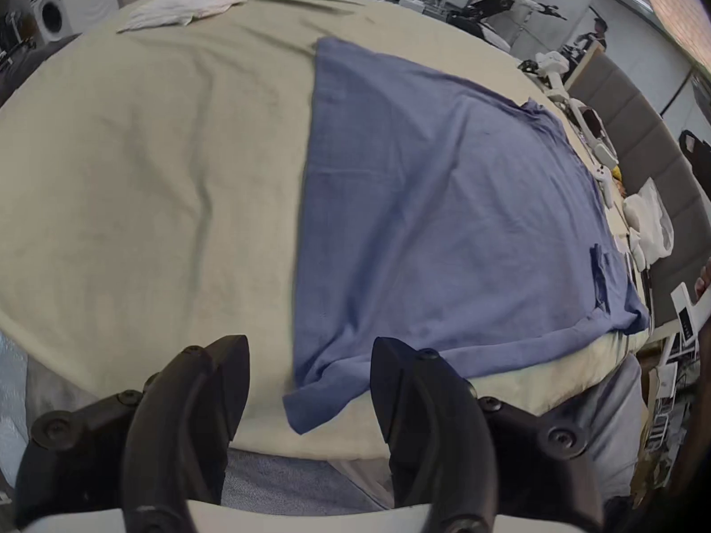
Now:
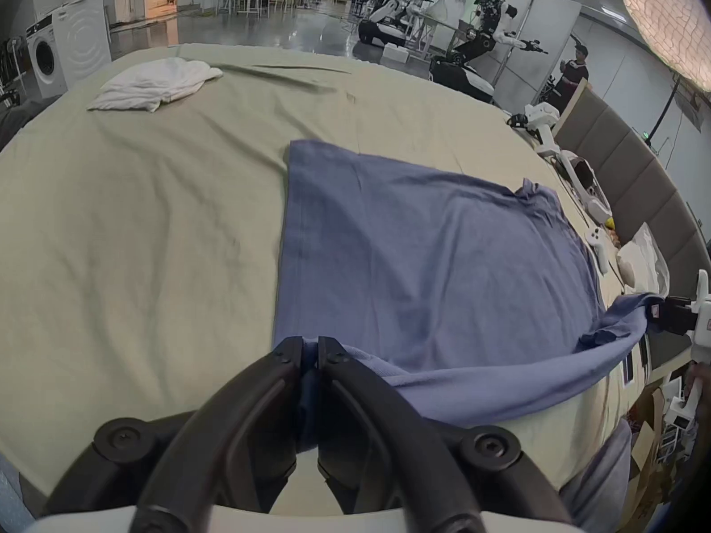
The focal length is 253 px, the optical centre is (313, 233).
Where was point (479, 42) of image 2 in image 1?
[497, 0]
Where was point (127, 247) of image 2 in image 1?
[170, 101]
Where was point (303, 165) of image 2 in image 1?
[329, 52]
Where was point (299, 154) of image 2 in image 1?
[325, 46]
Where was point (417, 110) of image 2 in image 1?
[429, 37]
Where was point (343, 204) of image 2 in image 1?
[365, 77]
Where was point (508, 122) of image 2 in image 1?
[520, 67]
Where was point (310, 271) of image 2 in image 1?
[339, 112]
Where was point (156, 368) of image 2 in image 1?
[193, 178]
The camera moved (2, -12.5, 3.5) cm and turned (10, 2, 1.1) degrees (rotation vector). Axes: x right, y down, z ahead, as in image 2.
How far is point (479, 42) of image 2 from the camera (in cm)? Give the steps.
In image 1: (497, 0)
Lens distortion: too large to triangulate
Depth ≈ 162.6 cm
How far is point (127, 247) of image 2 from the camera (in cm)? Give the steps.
In image 1: (170, 101)
Lens distortion: too large to triangulate
Depth ≈ 22.6 cm
